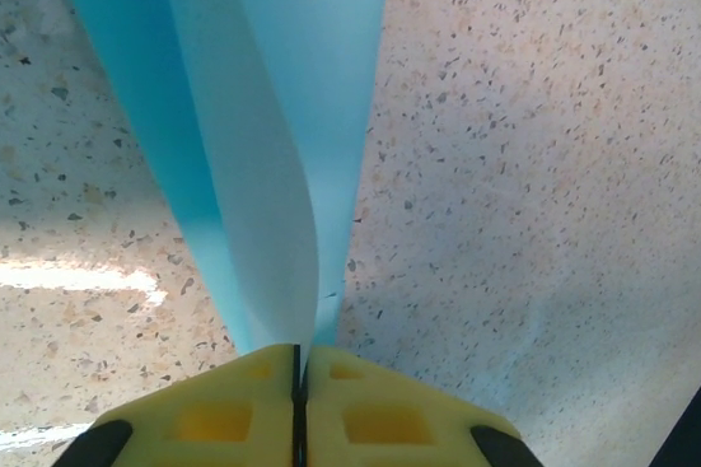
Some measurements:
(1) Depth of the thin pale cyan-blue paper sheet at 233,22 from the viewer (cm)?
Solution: About 9.4cm
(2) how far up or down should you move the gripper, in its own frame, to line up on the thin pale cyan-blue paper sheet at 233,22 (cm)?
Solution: Up 5.8cm
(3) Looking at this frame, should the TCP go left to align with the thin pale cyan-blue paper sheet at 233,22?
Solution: Yes
